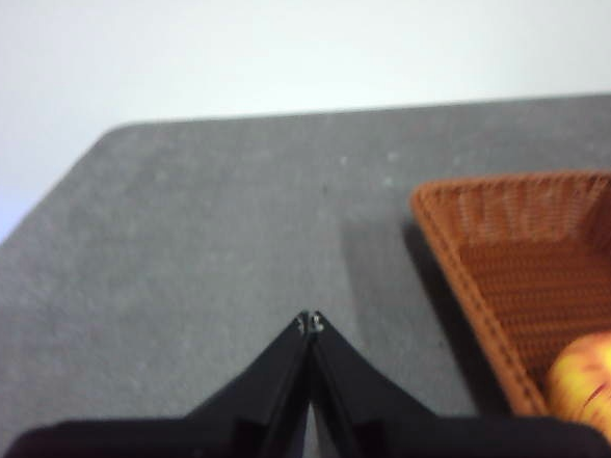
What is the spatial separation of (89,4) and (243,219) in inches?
16.88

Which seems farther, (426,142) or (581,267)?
(426,142)

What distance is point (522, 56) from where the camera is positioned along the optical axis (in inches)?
29.24

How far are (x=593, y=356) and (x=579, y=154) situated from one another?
17.41 inches

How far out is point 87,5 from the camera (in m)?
0.680

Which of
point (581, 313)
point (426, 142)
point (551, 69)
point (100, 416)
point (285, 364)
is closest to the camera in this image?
point (285, 364)

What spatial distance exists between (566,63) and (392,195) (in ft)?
1.462

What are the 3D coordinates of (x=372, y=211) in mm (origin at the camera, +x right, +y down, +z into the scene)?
(72, -19, 505)

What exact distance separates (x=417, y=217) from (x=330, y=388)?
301 millimetres

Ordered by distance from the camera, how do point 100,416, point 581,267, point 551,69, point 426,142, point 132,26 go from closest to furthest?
point 100,416
point 581,267
point 426,142
point 132,26
point 551,69

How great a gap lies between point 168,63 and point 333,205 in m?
0.389

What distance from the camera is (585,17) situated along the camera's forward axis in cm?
71.0

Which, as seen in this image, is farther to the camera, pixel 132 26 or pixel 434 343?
pixel 132 26

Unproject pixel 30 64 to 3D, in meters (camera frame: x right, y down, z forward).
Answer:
(-0.409, -0.245, 0.712)

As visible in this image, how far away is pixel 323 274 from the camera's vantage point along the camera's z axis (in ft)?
1.372

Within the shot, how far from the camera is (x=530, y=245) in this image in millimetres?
417

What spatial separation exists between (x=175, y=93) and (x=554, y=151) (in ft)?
1.820

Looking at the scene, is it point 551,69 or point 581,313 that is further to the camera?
point 551,69

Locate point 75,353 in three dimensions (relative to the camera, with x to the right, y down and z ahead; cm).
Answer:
(-17.3, 9.4, 35.8)

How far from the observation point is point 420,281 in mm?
401

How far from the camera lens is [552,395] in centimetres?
23.0

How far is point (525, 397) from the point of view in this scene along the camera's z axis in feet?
0.738

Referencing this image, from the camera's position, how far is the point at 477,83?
765 mm
